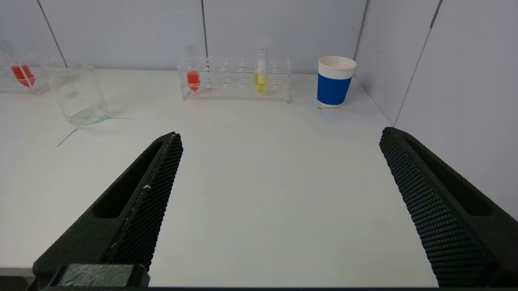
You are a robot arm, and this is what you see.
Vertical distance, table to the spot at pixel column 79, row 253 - 20.5 cm.
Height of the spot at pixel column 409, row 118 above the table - 4.3 cm.
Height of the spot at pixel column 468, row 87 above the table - 13.9 cm.
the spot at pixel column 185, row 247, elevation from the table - 0.0 cm.
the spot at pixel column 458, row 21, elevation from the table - 20.0 cm.
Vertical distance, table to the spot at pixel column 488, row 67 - 16.8 cm.
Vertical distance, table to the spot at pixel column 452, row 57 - 15.9 cm.
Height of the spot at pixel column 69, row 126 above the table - 0.0 cm.
